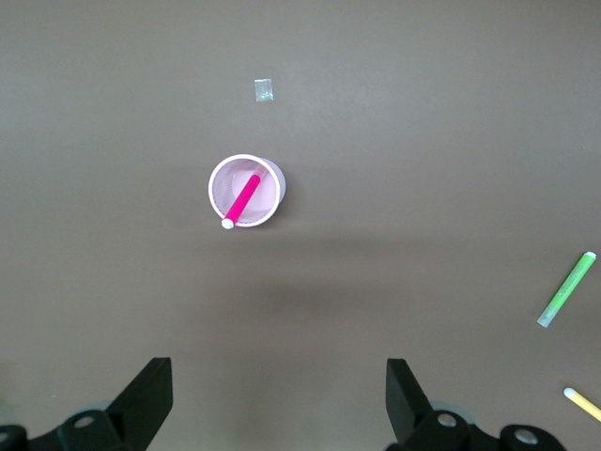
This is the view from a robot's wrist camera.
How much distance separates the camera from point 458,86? 50.7 cm
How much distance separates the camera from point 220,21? 50.7 cm
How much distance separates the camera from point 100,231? 57.7 cm
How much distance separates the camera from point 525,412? 60.0 cm
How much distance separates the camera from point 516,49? 49.4 cm
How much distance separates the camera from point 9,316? 61.6 cm
